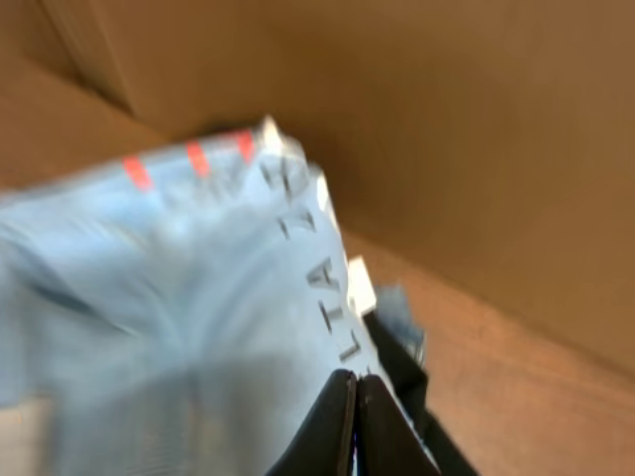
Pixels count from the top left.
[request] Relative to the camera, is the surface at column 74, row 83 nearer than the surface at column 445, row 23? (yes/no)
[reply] no
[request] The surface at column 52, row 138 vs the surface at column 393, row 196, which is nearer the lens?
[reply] the surface at column 393, row 196
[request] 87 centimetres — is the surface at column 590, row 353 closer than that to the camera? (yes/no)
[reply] yes
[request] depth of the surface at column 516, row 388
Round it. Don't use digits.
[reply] thirty-six centimetres
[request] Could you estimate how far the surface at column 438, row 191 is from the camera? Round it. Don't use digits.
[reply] twenty-nine centimetres
